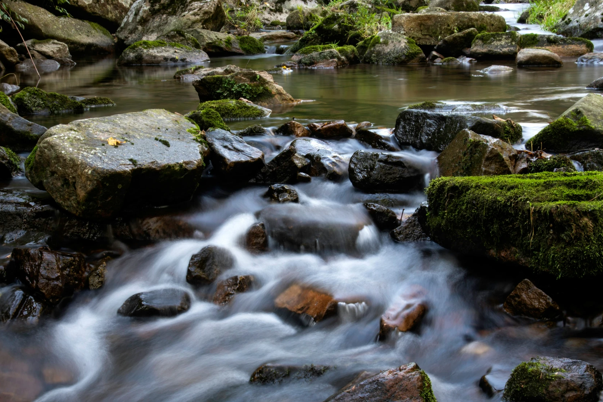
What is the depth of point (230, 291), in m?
4.15
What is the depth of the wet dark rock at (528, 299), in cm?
340.4
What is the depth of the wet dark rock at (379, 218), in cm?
476.2
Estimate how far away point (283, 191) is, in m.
5.25
